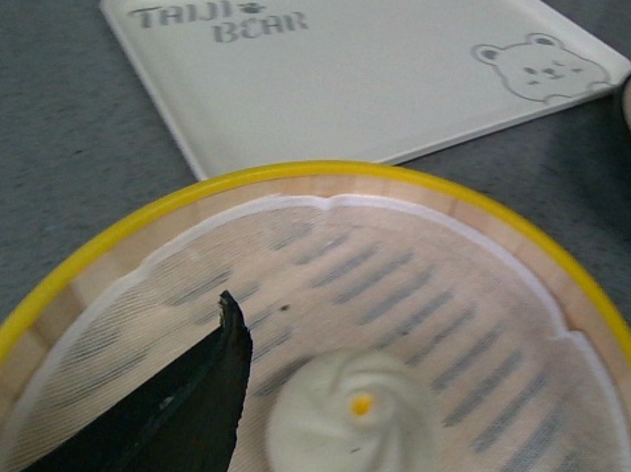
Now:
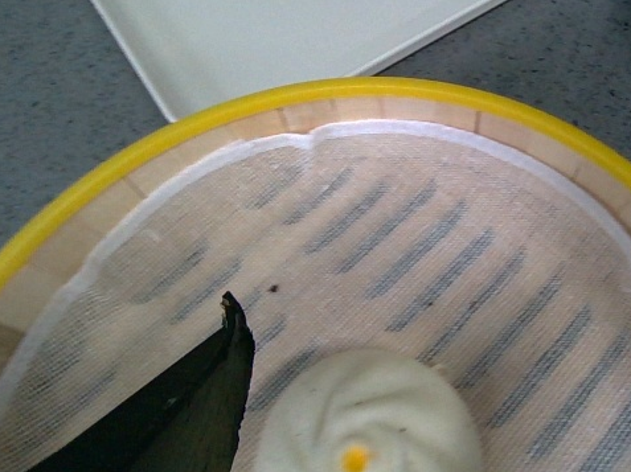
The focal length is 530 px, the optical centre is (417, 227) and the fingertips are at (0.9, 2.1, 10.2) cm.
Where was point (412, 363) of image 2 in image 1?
[397, 360]
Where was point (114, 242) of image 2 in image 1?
[165, 253]
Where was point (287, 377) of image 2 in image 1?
[289, 373]
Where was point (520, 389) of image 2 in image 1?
[468, 400]
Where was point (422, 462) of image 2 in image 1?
[407, 415]
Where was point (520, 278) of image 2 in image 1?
[472, 324]
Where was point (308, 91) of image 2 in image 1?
[337, 166]
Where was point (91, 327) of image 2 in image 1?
[132, 316]
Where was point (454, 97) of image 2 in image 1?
[439, 186]
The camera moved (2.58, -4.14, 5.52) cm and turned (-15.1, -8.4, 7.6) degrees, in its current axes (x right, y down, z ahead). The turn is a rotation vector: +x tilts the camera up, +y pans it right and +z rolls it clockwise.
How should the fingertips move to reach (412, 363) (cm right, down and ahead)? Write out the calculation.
In image 1: (397, 360)
Lens distortion: small
Without the rotation = (397, 360) rotated by (15.1, 8.4, -7.6) degrees = (483, 215)
Disparity in y = 215 - 363 = -148 px
Pixels from centre = 215 - 227 = -12 px
Depth = (focal length * move down - pixels from centre * move ahead) / disparity = (530 * (-4.14) - (-12) * 5.52) / (-148) = (-2194.2 - (-66.24)) / (-148) = -2127.96 / (-148) = 14.4 cm
Right of the camera = (x - centre x) * depth / focal length = (412 - 417) * 14.4 / 530 = -0.1 cm
Down from the camera = (y - centre y) * depth / focal length = (363 - 227) * 14.4 / 530 = 3.7 cm
From the fingertips = (right, down, depth) - fingertips = (-0.1, 3.7, 14.4) - (0.9, 2.1, 10.2) = (-1.0, 1.6, 4.2) cm
Is that point where the fingertips would close? no
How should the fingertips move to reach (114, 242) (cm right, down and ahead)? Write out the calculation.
In image 1: (165, 253)
Lens distortion: small
Without the rotation = (165, 253) rotated by (15.1, 8.4, -7.6) degrees = (248, 141)
Disparity in x = 248 - 114 = 134 px
Pixels from centre = 248 - 417 = -169 px
Depth = (focal length * move right - pixels from centre * move ahead) / disparity = (530 * 2.58 - (-169) * 5.52) / 134 = (1367.4 - (-932.88)) / 134 = 2300.28 / 134 = 17.2 cm
Right of the camera = (x - centre x) * depth / focal length = (114 - 417) * 17.2 / 530 = -9.8 cm
Down from the camera = (y - centre y) * depth / focal length = (242 - 227) * 17.2 / 530 = 0.5 cm
From the fingertips = (right, down, depth) - fingertips = (-9.8, 0.5, 17.2) - (0.9, 2.1, 10.2) = (-10.7, -1.6, 7.0) cm
Is that point where the fingertips would close? no
